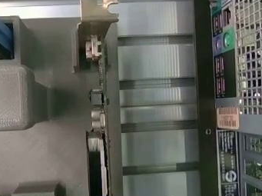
Depth to the spot at (28, 177), please. Measure in cm. Leave out the unit. 26.0
Distance, the spot at (50, 41) to the spot at (164, 150), in cm? Leave out the unit. 14.5
Give me the depth of the spot at (253, 190). Measure in cm. Leave out the unit. 27.1
